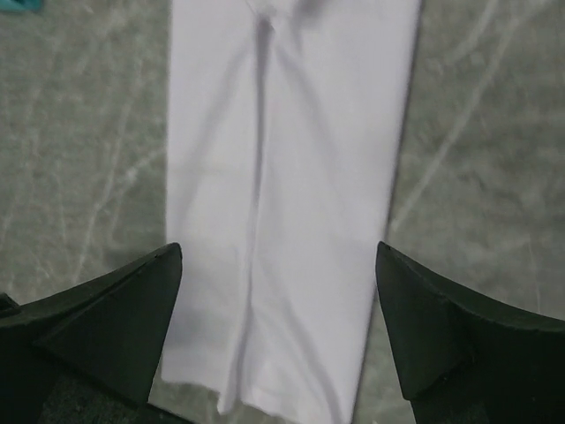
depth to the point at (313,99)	293 millimeters.
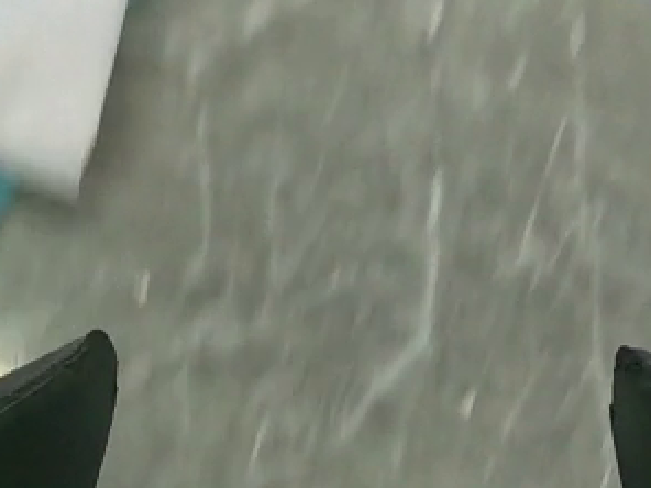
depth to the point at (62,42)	346 millimeters.
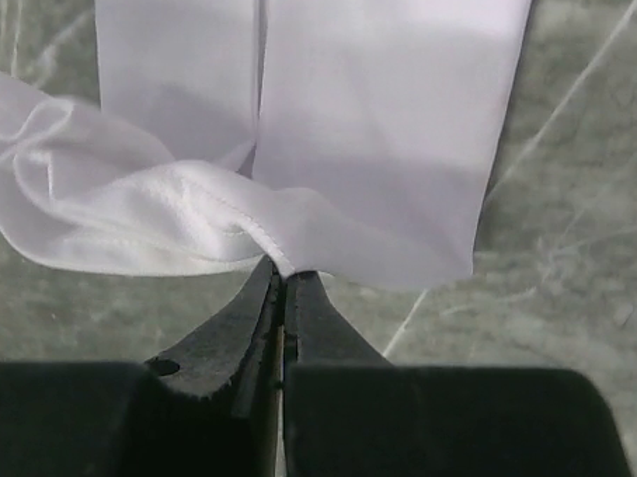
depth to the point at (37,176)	168 millimeters.
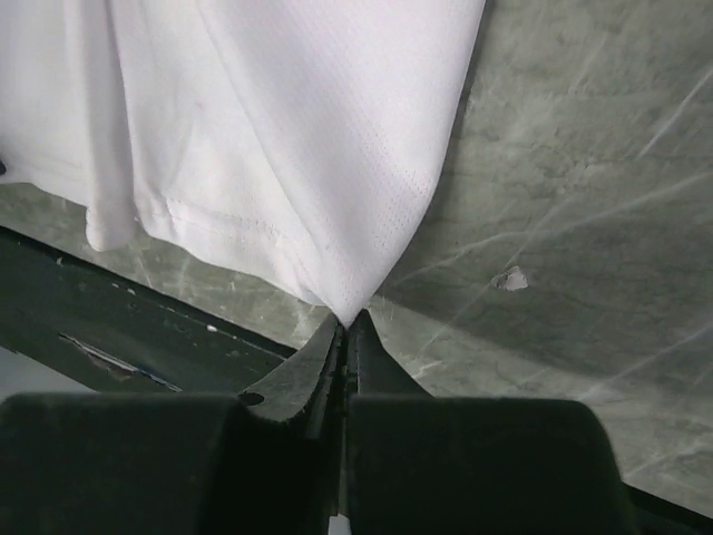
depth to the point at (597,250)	122 millimeters.
